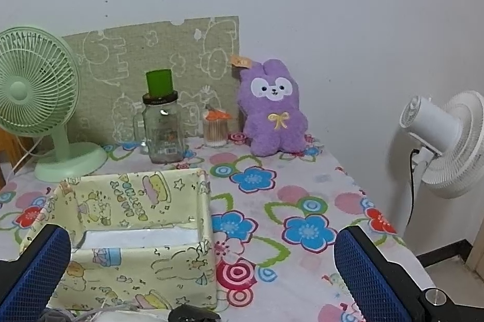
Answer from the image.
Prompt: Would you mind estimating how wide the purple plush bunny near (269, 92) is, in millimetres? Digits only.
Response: 118

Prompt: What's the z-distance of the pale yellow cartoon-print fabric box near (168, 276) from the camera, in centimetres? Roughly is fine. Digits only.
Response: 28

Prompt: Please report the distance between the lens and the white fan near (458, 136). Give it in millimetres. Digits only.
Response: 587

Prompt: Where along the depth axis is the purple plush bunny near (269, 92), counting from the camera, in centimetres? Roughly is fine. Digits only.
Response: 65

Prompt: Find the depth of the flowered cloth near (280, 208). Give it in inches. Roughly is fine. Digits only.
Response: 18

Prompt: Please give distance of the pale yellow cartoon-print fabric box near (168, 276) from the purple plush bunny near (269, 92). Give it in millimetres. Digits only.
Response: 468

